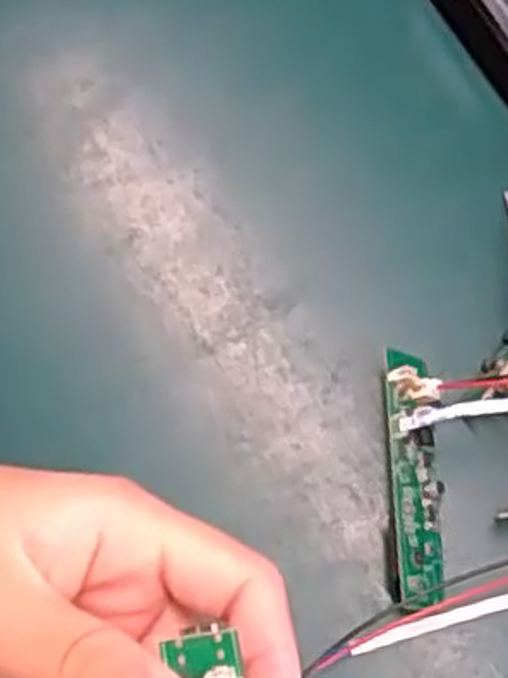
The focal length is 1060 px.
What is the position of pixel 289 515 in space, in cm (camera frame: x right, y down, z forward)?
(1.1, 5.7, 33.6)

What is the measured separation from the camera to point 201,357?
358mm

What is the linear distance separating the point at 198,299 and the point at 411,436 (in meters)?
0.09

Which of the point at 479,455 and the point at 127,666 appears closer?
the point at 127,666

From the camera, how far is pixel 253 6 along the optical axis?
400mm

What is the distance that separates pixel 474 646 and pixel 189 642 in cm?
12.5

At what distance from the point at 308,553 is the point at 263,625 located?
0.10 m

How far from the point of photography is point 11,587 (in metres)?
0.23

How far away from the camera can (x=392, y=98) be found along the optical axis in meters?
0.39

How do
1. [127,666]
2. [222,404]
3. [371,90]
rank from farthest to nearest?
[371,90] > [222,404] > [127,666]

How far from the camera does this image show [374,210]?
1.215 feet

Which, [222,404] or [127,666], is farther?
[222,404]

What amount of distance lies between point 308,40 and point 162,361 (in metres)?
0.13

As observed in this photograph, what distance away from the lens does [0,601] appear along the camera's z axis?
0.22 m

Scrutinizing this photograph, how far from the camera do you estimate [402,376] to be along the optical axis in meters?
0.34

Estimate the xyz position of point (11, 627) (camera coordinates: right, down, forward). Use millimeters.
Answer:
(-51, 61, 222)

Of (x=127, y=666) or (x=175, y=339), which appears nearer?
(x=127, y=666)

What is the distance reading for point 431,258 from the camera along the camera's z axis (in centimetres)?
36.3

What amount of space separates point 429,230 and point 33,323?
13.7cm

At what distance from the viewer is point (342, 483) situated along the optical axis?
0.34m

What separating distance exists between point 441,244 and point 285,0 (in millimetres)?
108

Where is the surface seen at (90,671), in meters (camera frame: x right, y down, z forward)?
(-0.035, 0.070, 0.220)

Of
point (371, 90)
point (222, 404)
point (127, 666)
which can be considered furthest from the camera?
point (371, 90)
